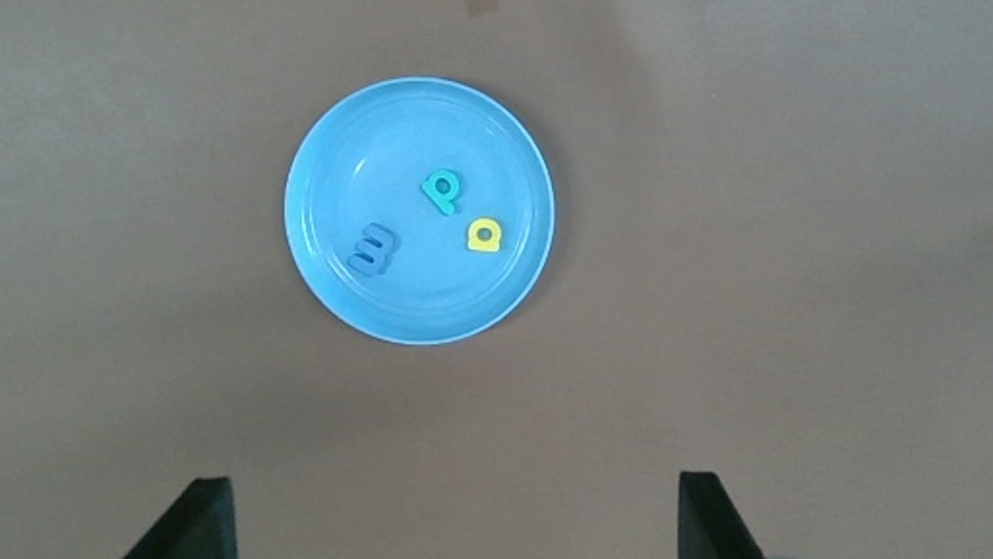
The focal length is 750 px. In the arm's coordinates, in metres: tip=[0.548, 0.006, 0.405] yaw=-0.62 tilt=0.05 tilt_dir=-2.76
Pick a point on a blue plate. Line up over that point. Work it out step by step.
Blue plate: pixel (417, 186)
Spot straight below the gripper: (509, 217)
Offset right in the picture ≈ -0.069 m
Offset up in the picture ≈ 0.024 m
Picture right, in the arm's axes = (cos(yaw), sin(yaw)) = (cos(-0.62), sin(-0.62)) = (0.814, -0.581)
Picture up, in the arm's axes = (-sin(yaw), cos(yaw)) = (0.581, 0.814)
Move = offset right × picture right + offset up × picture up = -0.069 × (0.814, -0.581) + 0.024 × (0.581, 0.814) = (-0.042, 0.060) m
New position = tip + move = (0.548, 0.006) + (-0.042, 0.060) = (0.506, 0.066) m
Length of the move = √((-0.042)² + 0.060²) = 0.073 m
Lined up before the move (within 0.02 m)? 0.073 ≥ 0.02, so no
